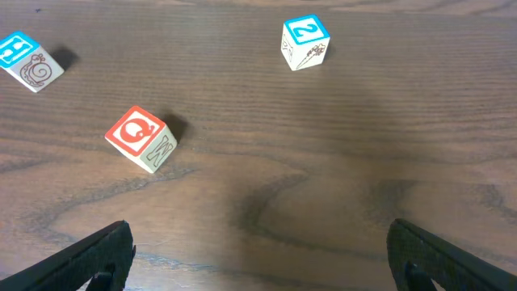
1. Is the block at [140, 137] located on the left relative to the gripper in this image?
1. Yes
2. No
1
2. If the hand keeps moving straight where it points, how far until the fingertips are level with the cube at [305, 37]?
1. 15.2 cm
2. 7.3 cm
1
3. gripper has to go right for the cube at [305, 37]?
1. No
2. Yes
2
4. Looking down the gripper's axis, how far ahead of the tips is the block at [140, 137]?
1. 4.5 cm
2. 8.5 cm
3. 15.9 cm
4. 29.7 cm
2
